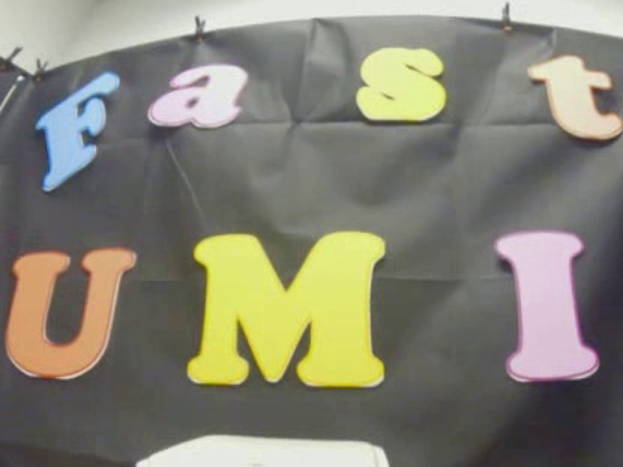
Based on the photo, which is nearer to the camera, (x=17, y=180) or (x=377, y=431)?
(x=377, y=431)

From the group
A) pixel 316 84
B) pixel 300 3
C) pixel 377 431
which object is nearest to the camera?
pixel 377 431

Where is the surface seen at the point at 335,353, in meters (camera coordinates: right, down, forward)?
(0.040, 0.233, 0.804)

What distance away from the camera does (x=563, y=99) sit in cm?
91.4

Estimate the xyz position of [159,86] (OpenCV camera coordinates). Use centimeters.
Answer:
(-39.2, -44.7, 114.3)

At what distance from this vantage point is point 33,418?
0.818m

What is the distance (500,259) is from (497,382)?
25.1cm

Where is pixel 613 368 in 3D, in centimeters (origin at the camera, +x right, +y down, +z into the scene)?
(52.3, 24.2, 68.5)

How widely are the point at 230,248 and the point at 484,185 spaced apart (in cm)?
50.2

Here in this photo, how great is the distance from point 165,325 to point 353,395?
0.385m

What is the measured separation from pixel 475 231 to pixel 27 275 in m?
0.960

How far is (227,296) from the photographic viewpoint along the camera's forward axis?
0.875 metres

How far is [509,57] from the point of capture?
3.344ft

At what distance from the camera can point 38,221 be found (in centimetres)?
102.6

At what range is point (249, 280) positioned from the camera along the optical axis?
882mm

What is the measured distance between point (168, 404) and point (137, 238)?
38.8 cm

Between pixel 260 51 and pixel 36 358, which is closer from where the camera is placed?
pixel 36 358

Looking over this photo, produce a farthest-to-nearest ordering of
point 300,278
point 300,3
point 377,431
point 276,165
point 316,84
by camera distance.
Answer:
point 300,3 > point 316,84 > point 276,165 > point 300,278 > point 377,431

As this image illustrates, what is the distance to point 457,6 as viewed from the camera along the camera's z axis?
114.1cm

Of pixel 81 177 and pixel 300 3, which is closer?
pixel 81 177

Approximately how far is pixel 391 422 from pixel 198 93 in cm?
92.9

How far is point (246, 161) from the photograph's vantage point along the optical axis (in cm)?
99.2

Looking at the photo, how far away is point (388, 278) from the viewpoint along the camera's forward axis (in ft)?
2.793
